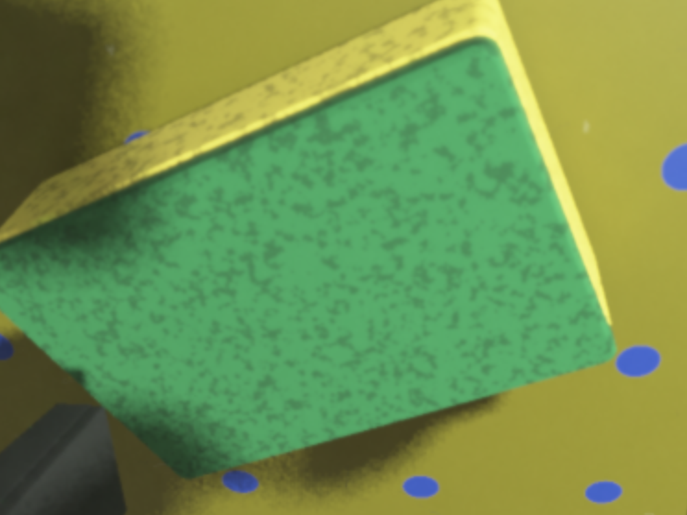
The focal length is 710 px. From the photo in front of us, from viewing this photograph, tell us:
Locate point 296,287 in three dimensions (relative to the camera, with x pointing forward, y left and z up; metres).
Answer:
(0.123, 0.008, -0.005)

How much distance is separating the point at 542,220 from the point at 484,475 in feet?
0.37

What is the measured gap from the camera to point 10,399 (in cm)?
20.0

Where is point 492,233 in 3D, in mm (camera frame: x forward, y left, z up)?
(112, -24, 4)

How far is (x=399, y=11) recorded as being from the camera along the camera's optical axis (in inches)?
4.90

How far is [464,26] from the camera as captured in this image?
103 millimetres

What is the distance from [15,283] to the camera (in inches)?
5.16

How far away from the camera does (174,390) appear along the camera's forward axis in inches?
5.63

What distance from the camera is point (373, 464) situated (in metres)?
0.20

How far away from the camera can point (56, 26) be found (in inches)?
5.33

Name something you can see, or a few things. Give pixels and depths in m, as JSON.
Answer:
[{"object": "sponge", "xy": [314, 250], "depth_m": 0.118}]

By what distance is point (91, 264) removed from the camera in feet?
0.41
